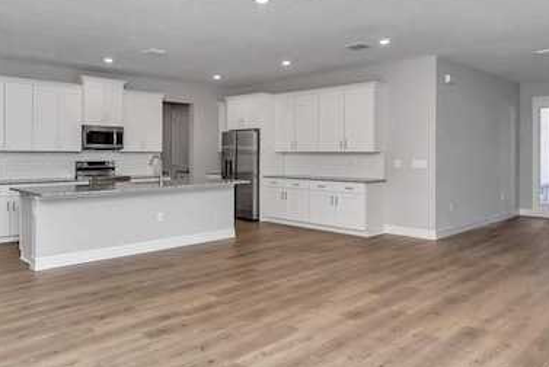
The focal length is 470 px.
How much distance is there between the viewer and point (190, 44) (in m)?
5.89

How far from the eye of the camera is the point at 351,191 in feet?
24.6

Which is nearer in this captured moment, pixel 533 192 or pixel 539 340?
pixel 539 340

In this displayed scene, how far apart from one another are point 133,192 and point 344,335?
3022 mm

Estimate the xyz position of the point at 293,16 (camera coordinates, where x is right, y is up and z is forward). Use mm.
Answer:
(185, 1724, 4811)

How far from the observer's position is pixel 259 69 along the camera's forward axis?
786 cm

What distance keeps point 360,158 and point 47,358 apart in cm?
619

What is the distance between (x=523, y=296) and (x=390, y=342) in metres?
1.90

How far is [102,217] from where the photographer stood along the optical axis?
17.6ft

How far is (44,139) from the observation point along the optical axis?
6.58m

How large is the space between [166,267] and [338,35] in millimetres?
3367

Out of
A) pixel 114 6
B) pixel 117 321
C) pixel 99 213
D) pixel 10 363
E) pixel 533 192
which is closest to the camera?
pixel 10 363

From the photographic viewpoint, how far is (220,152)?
32.0 ft

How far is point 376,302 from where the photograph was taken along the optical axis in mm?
4290

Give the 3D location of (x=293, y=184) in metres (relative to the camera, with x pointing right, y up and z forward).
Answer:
(0.30, 0.00, 8.33)

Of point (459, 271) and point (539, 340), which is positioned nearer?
point (539, 340)

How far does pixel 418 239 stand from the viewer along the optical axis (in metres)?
7.33

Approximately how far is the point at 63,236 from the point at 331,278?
2914mm

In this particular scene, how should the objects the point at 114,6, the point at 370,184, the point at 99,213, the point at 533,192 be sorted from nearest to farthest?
the point at 114,6 → the point at 99,213 → the point at 370,184 → the point at 533,192

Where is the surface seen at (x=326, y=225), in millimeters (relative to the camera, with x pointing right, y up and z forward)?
(806, -650, 7863)

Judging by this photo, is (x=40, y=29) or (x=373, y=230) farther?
(x=373, y=230)

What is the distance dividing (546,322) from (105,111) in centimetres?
621

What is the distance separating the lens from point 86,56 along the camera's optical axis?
631 cm
